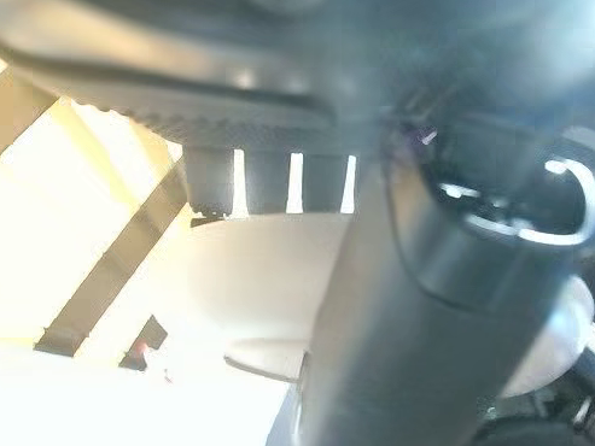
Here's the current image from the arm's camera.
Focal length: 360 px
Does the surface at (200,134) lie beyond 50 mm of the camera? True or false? True.
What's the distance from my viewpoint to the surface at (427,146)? 61 mm.
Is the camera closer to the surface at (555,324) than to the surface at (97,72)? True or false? False.
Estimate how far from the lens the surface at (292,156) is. 100 mm.
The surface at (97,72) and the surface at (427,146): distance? 56 mm.
